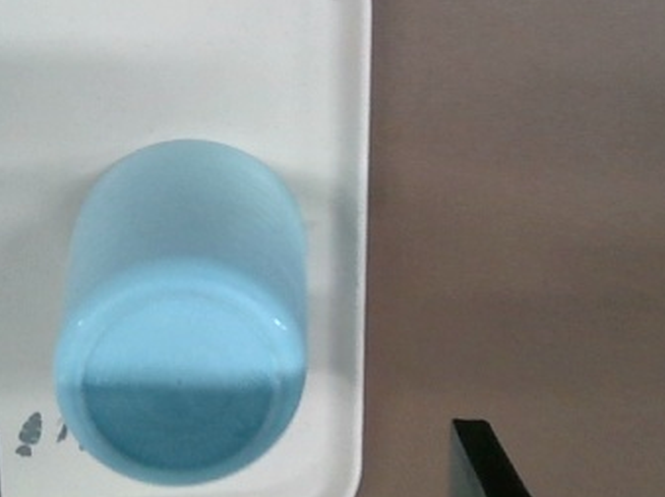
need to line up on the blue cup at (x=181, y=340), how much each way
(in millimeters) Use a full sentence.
Pointing the fingers straight at the blue cup at (x=181, y=340) calls for a shift of 9 mm to the left and 24 mm up.
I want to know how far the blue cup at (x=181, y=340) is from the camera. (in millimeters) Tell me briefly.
The depth of the blue cup at (x=181, y=340) is 156 mm.
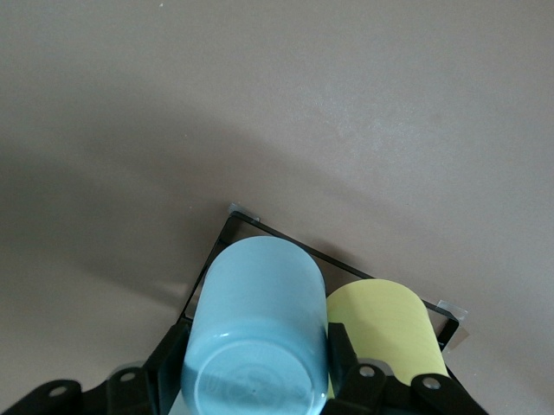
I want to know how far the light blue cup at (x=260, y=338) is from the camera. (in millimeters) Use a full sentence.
The depth of the light blue cup at (x=260, y=338) is 123 mm.
